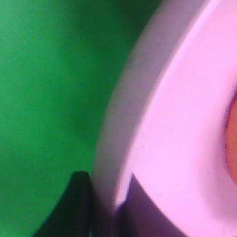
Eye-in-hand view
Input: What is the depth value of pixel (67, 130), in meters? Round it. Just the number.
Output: 0.23
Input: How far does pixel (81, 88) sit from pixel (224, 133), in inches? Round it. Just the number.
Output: 4
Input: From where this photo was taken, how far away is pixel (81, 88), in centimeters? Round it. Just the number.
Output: 22
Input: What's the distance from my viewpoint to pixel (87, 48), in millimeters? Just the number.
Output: 214
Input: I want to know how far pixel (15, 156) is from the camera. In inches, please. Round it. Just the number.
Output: 8
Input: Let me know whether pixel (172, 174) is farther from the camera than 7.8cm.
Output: Yep.
